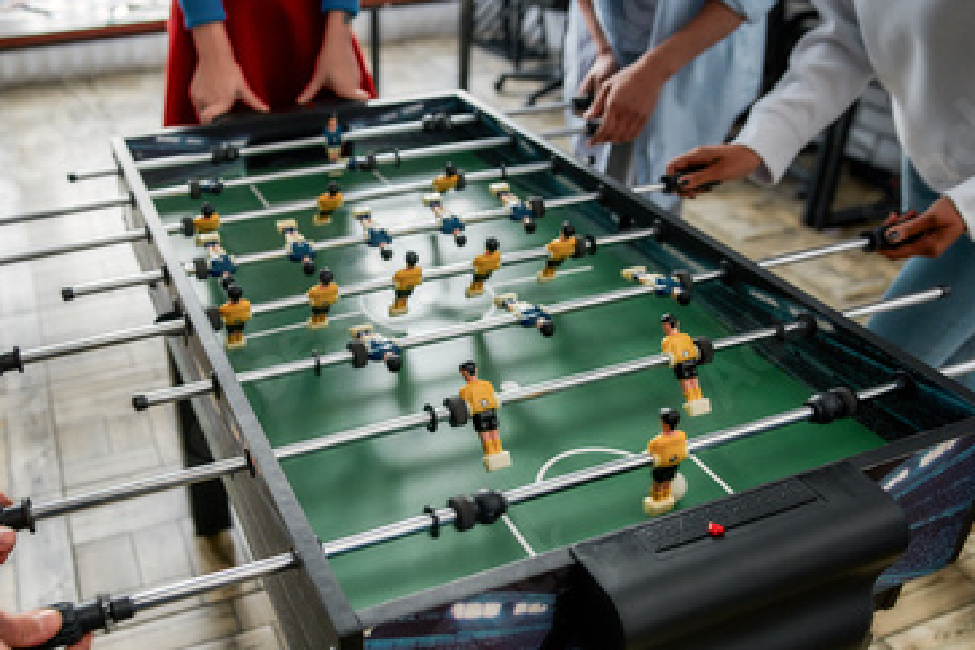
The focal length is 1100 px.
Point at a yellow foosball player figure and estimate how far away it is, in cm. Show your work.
Pixel: (484, 414)
Opposite edges: (466, 361), (500, 468)
Size in pixels = sqrt((500 - 466)^2 + (468 - 361)^2) = 112 px
Physical size ≈ 11.4 cm
Distance from the camera = focal length * physical size / size in pixels = 1100 * 11.4 / 112 = 112.0 cm
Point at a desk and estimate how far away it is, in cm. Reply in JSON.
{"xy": [100, 17], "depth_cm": 305.6}
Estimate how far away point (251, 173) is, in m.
1.782
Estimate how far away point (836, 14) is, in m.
1.540
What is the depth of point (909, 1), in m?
1.350
